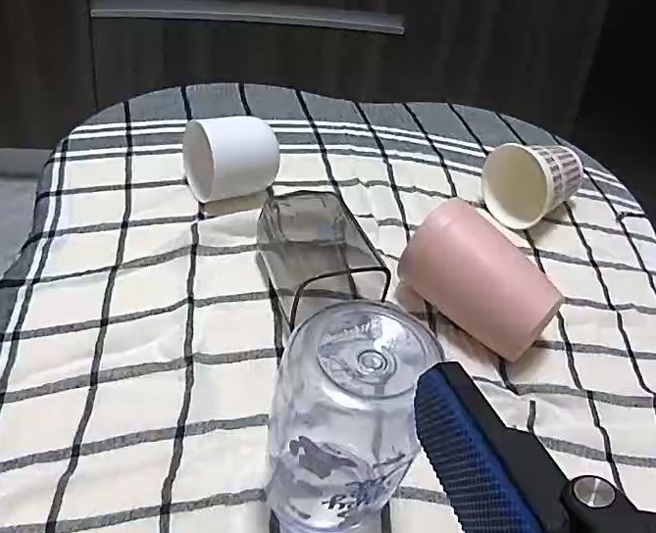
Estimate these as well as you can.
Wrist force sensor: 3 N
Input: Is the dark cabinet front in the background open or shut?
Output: Shut
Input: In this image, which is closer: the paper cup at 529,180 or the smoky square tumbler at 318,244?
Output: The smoky square tumbler
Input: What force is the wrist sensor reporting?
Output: 3 N
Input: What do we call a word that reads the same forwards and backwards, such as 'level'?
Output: It is called a palindrome.
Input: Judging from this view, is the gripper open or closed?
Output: Only one jaw is in view, so it isn't possible to tell.
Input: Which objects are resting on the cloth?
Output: There is a white cup, a smoky square tumbler, a pink cup, a cream patterned cup and a clear plastic container.
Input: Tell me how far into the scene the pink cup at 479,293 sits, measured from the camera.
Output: Roughly 39.6 cm
